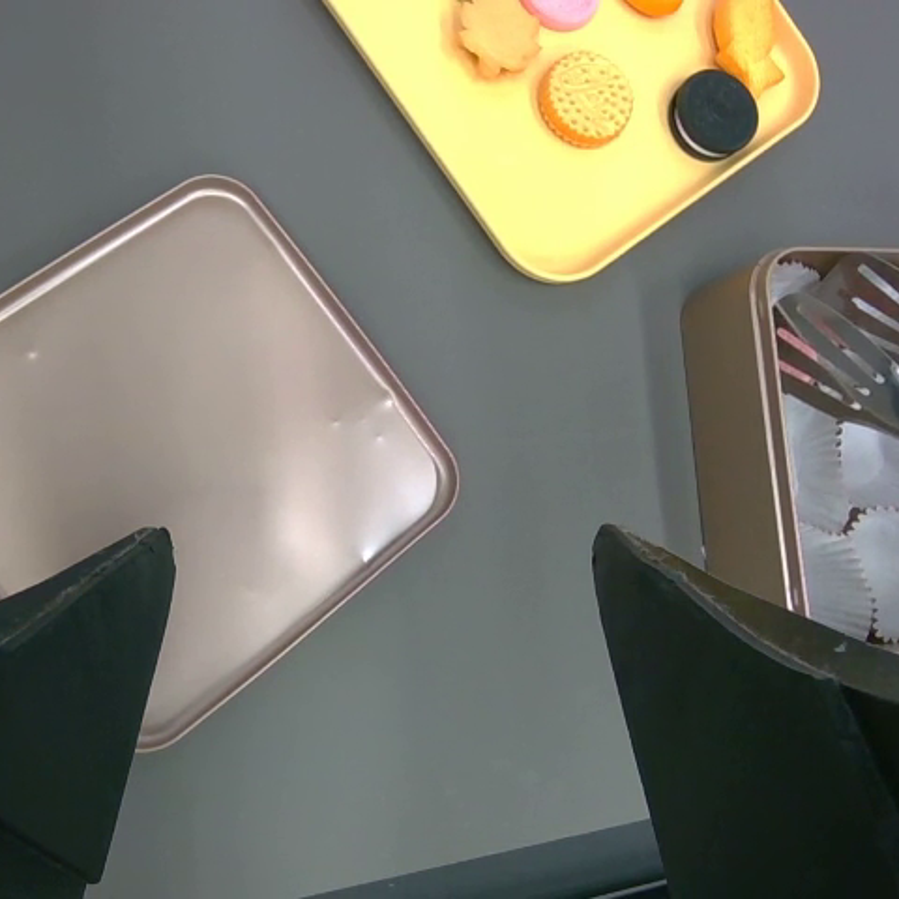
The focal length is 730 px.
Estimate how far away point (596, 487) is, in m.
0.353
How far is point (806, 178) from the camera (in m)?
0.398
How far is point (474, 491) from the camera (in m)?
0.340
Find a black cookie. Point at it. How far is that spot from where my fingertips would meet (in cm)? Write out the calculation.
Where the fingertips would meet: at (381, 545), depth ≈ 14.9 cm
Black cookie: at (714, 111), depth ≈ 37.4 cm
Ahead = object depth - fingertip depth = 37.4 - 14.9 = 22.5 cm
Right of the fingertips ≈ 17.3 cm
Down from the fingertips ≈ -19.4 cm
Straight-line distance = √(ahead² + right² + down²) = √(22.5² + 17.3² + (-19.4)²) = 34.4 cm
